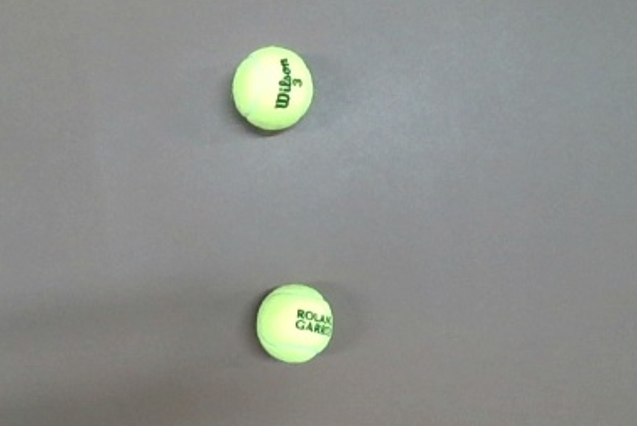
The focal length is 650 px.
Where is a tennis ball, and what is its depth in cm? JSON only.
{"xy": [273, 79], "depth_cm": 52.8}
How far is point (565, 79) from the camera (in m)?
0.59
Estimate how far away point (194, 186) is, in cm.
59.5
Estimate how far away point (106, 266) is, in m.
0.60
